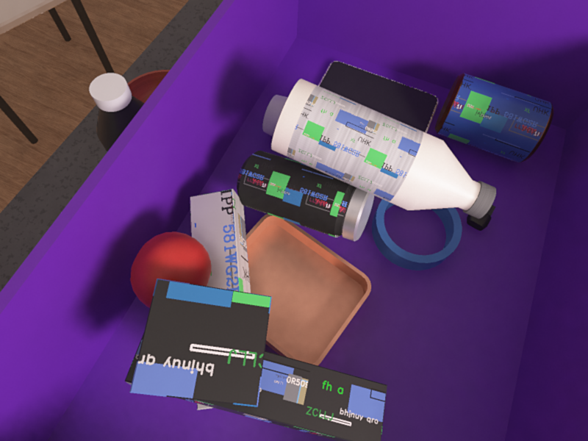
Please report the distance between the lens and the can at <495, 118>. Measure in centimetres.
47.4
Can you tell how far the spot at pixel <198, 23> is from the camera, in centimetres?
61.5
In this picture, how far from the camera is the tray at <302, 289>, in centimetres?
44.6
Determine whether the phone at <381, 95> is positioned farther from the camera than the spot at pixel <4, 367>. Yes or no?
yes
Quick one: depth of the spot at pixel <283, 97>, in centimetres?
49.1
